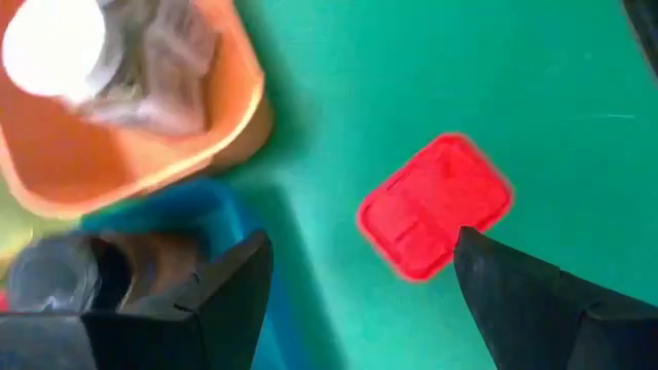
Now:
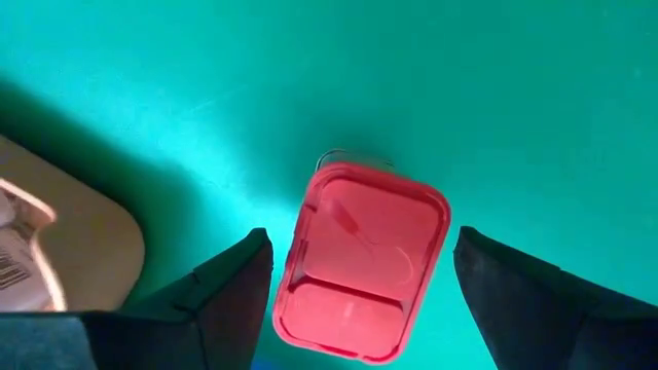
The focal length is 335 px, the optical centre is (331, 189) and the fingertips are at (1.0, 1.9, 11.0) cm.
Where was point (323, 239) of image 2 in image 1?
[422, 174]
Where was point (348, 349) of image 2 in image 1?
[395, 251]
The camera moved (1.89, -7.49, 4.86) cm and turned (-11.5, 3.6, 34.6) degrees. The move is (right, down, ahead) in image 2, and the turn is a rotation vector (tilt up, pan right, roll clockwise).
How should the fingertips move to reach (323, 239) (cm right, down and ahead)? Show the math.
In image 1: (422, 174)
Lens distortion: small
With the camera's turn undone = (422, 174) rotated by (11.5, -3.6, -34.6) degrees = (359, 65)
Parallax in y = 65 − 239 = -174 px
Pixels from centre = 65 − 189 = -124 px
Depth = (focal length × move down − pixels from centre × move ahead) ÷ parallax = (335 × (-7.49) − (-124) × 4.86) ÷ (-174) = (-2509.15 − (-602.64)) ÷ (-174) = -1906.51 ÷ (-174) = 11.0 cm
Right of the camera = (x − centre x) × depth ÷ focal length = (323 − 331) × 11.0 ÷ 335 = -0.3 cm
Down from the camera = (y − centre y) × depth ÷ focal length = (239 − 189) × 11.0 ÷ 335 = 1.6 cm
From the fingertips = (right, down, depth) − fingertips = (-0.3, 1.6, 11.0) − (1.0, 1.9, 11.0) = (-1.3, -0.3, 0.0) cm
Would closing now pinch that exact spot? yes
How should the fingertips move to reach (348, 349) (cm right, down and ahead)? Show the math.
In image 1: (395, 251)
Lens distortion: small
With the camera's turn undone = (395, 251) rotated by (11.5, -3.6, -34.6) degrees = (378, 147)
Parallax in y = 147 − 349 = -202 px
Pixels from centre = 147 − 189 = -42 px
Depth = (focal length × move down − pixels from centre × move ahead) ÷ parallax = (335 × (-7.49) − (-42) × 4.86) ÷ (-202) = (-2509.15 − (-204.12)) ÷ (-202) = -2305.03 ÷ (-202) = 11.4 cm
Right of the camera = (x − centre x) × depth ÷ focal length = (348 − 331) × 11.4 ÷ 335 = 0.6 cm
Down from the camera = (y − centre y) × depth ÷ focal length = (349 − 189) × 11.4 ÷ 335 = 5.4 cm
From the fingertips = (right, down, depth) − fingertips = (0.6, 5.4, 11.4) − (1.0, 1.9, 11.0) = (-0.4, 3.5, 0.4) cm
Would closing now pinch that exact spot? no
